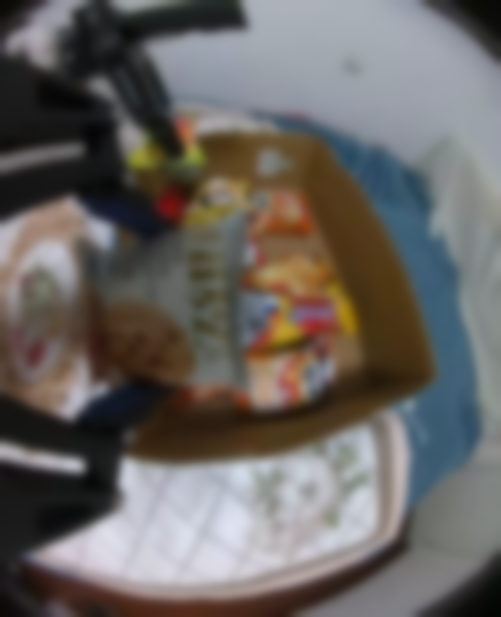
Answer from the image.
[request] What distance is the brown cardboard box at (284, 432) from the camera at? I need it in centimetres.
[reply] 16.1 cm
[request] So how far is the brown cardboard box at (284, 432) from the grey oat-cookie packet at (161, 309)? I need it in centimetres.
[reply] 13.1 cm
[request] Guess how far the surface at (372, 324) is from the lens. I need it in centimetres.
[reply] 22.9 cm
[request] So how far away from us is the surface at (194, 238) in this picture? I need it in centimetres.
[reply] 10.3 cm
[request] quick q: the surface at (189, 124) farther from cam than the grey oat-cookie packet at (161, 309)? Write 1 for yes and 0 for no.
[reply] 1
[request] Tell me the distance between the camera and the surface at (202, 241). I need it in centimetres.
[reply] 10.3 cm
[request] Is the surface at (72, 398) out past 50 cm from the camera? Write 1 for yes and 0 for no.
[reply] 0
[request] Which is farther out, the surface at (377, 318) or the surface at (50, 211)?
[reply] the surface at (50, 211)
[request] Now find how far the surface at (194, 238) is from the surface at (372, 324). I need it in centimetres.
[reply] 21.2 cm
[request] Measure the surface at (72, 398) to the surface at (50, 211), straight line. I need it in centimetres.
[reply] 28.9 cm
